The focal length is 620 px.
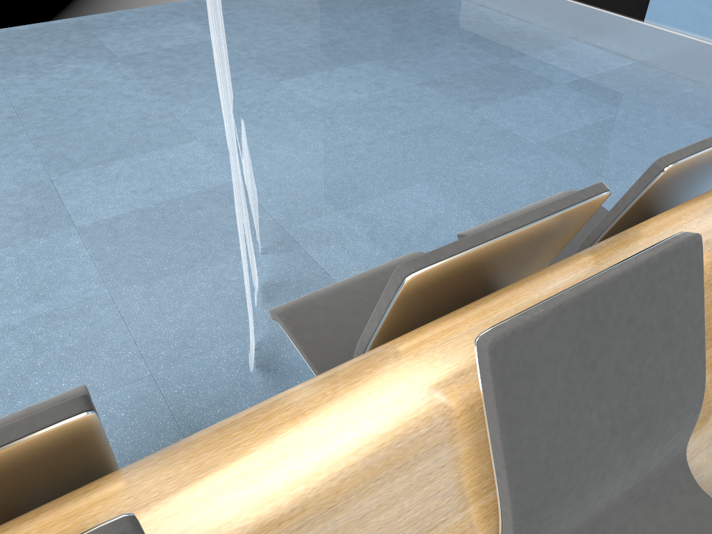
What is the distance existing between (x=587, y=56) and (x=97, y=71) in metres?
3.31

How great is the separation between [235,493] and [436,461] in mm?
306

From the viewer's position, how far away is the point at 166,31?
4.67 meters

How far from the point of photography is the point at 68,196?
2.81m

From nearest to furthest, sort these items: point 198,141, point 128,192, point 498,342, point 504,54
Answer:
point 498,342 → point 128,192 → point 198,141 → point 504,54

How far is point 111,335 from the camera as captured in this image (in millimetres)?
2110

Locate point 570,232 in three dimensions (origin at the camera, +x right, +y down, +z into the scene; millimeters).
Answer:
(433, -70, 1247)

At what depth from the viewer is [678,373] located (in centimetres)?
109

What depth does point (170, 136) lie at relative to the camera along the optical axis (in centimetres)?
329

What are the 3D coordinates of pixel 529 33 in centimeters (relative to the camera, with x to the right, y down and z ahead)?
(132, -177, 467)

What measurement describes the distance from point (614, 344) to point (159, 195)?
231cm

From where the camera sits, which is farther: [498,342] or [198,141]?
[198,141]

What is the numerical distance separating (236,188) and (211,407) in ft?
2.18

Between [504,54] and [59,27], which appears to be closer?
[504,54]

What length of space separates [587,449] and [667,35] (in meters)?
3.87

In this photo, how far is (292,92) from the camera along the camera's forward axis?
3761mm

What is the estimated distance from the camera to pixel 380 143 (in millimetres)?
3239

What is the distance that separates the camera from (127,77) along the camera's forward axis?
394 cm

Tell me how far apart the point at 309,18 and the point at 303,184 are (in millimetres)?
2597

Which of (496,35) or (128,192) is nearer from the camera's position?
(128,192)

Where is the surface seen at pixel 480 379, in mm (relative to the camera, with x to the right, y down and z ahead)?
(177, 160, 877)

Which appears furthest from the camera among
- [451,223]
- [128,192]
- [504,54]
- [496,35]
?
[496,35]

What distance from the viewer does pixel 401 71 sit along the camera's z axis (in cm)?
405
